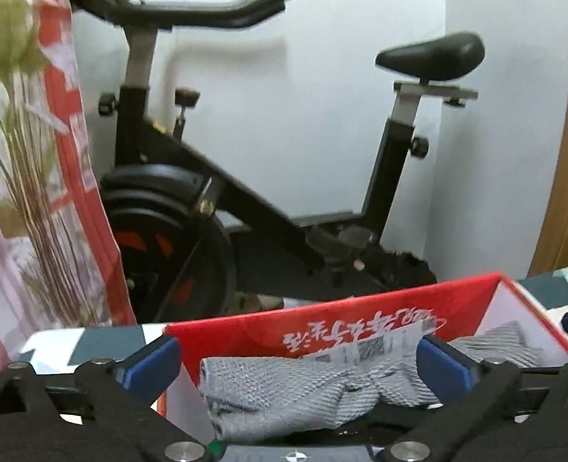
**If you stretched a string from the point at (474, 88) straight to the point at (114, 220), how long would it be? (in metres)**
0.957 metres

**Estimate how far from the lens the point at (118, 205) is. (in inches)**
31.6 inches

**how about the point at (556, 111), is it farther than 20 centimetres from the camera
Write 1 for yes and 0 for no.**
1

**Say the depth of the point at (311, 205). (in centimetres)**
117.4 centimetres

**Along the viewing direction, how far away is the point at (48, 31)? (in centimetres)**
46.5 centimetres

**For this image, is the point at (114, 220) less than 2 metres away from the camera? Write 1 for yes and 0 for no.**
1

